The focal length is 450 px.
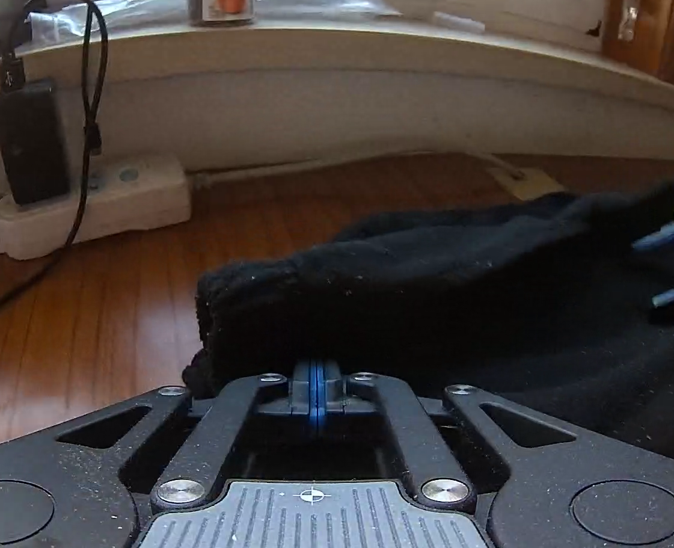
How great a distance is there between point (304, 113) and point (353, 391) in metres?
0.26

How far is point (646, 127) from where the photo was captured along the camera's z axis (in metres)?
0.47

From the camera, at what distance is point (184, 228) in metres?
0.27

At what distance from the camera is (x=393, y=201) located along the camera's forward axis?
31.7cm

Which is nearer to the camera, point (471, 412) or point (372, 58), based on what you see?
point (471, 412)

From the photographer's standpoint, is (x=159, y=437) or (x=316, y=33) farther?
(x=316, y=33)

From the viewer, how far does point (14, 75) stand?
0.613 feet

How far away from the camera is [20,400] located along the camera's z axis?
0.16 meters

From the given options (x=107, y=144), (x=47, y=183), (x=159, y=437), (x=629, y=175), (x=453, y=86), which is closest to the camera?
(x=159, y=437)

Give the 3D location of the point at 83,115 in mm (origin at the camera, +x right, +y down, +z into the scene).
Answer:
(-163, -101, 243)

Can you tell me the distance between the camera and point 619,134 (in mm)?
467

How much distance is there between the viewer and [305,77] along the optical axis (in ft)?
0.99

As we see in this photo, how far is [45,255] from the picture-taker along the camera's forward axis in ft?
0.76

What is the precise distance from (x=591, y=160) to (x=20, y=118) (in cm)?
55.1

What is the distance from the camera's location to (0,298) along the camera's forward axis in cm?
19.8

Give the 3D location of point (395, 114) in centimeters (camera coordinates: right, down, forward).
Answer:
(5.0, -13.1, 35.4)

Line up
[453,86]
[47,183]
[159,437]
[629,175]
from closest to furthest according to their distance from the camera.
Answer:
[159,437] < [47,183] < [453,86] < [629,175]

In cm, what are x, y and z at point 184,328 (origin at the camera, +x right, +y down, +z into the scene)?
(-7.3, 2.7, 20.8)

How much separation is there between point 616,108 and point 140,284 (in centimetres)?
53.4

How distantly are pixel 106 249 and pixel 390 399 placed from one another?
0.714ft

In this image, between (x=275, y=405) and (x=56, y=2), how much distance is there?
15.03 inches

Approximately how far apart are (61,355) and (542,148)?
0.47 m

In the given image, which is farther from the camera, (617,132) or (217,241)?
(617,132)
